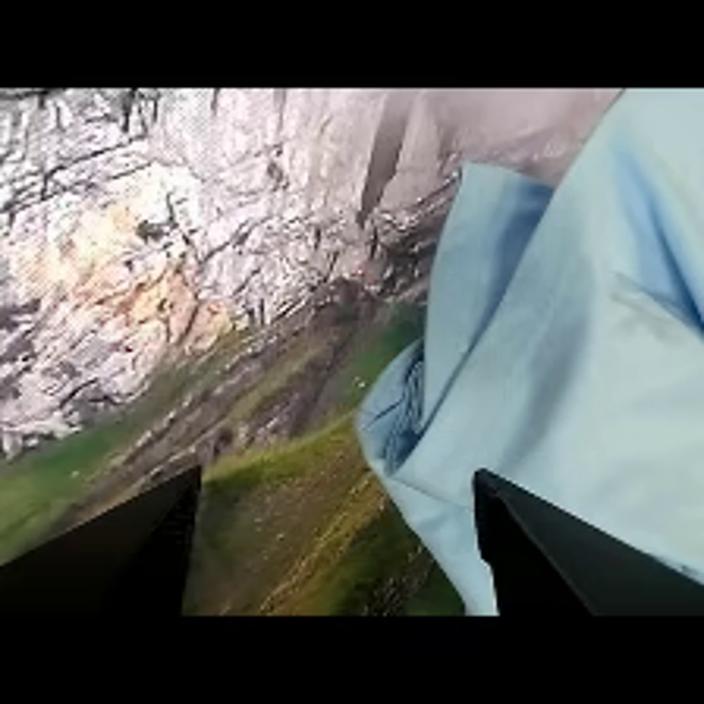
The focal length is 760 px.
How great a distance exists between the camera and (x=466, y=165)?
31.1 centimetres

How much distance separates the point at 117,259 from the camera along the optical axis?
26.1 centimetres

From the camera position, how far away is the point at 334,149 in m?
0.285

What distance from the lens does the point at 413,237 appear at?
0.313 metres

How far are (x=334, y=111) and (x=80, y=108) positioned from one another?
0.299 feet

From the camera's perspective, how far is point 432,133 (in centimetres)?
30.1

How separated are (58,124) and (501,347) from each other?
0.194m

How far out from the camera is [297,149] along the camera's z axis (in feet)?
0.915

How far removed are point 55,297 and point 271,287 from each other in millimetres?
79

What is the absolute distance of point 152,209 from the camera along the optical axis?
261 millimetres

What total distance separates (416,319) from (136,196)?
130 millimetres

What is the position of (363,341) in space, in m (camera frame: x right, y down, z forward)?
(0.014, -0.010, 0.317)

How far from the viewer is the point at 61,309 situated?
25.6 centimetres

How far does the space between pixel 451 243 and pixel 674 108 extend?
11.2cm

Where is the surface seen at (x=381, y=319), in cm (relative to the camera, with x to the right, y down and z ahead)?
(2.2, -1.9, 31.8)

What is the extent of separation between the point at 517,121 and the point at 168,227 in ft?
0.506

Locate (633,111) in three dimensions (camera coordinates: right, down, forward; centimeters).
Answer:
(12.6, -10.4, 31.1)

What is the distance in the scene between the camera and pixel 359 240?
30.2 centimetres
